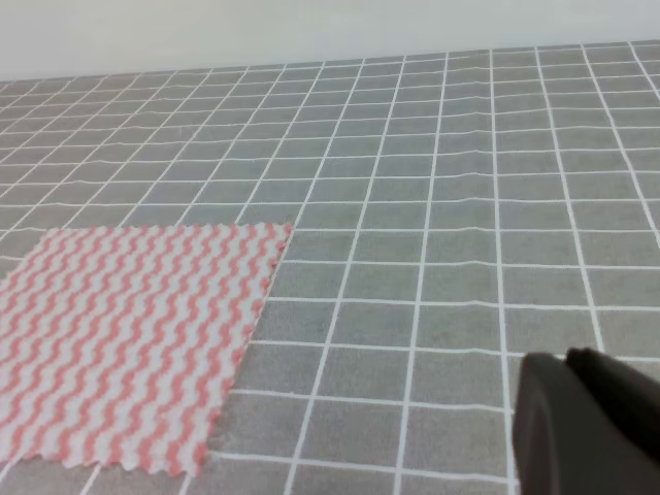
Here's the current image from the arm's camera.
which of the surface at (x=468, y=70) and the surface at (x=192, y=421) does the camera see from farther away
the surface at (x=468, y=70)
which of the surface at (x=555, y=234) and the surface at (x=372, y=347) does the camera see from farther away
the surface at (x=555, y=234)
which of the cloth at (x=144, y=330) and the surface at (x=206, y=78) does the camera see from farther away
the surface at (x=206, y=78)
which of the surface at (x=194, y=258) and the surface at (x=467, y=290) does the camera see from farther away
the surface at (x=194, y=258)
I'd like to know the distance between the surface at (x=372, y=347) and the cloth at (x=144, y=330).
134 millimetres
